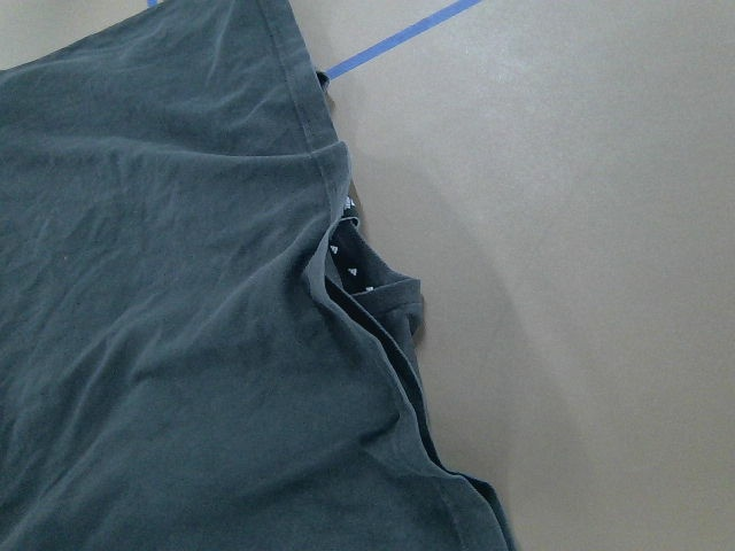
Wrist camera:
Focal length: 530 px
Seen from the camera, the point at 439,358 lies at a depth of 31.0 cm.
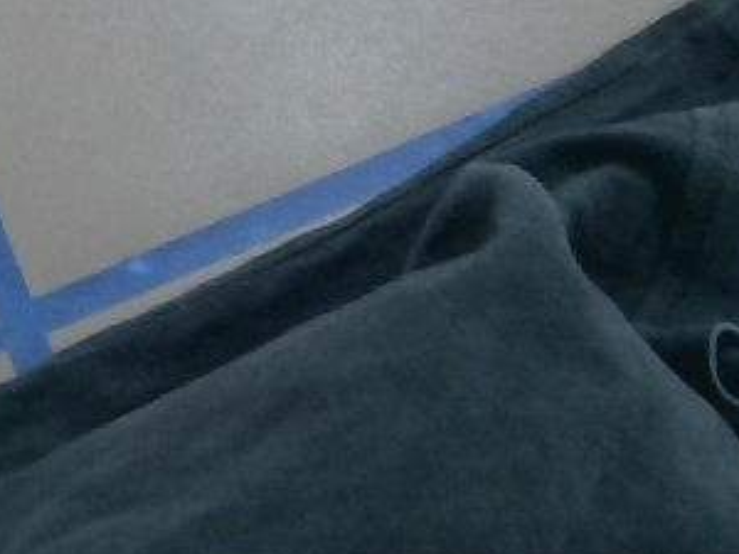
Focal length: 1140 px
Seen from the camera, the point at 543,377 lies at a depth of 20.2 cm.
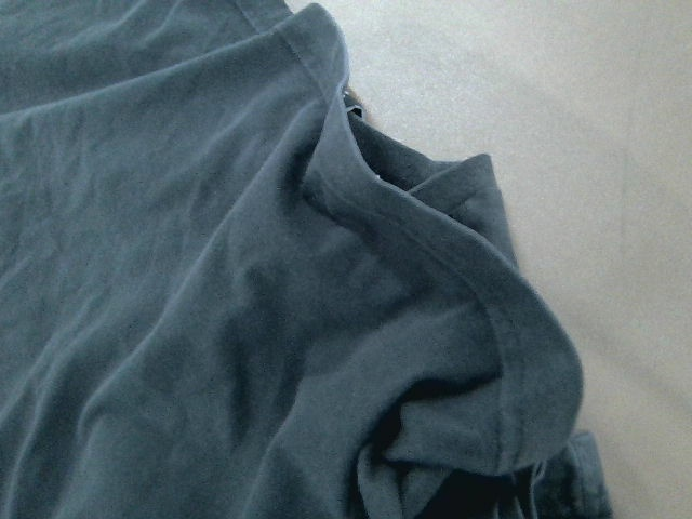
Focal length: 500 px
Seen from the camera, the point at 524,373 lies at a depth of 14.7 cm.
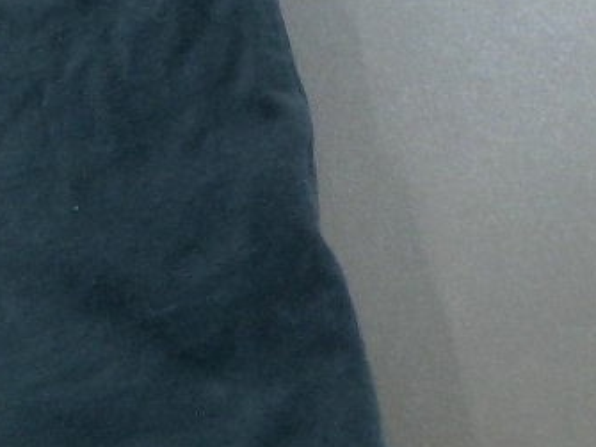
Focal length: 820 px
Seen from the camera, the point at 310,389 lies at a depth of 17.7 cm.
